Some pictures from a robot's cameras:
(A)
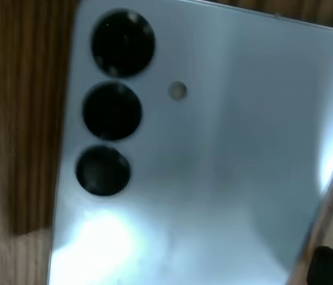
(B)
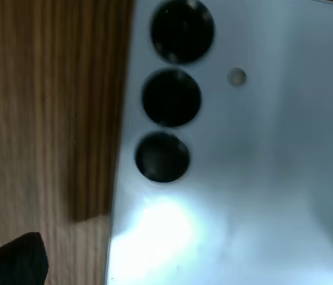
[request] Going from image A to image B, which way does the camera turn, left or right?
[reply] Left
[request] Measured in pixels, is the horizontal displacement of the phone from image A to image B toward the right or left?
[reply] Right
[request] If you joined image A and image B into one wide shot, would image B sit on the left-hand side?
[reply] Yes
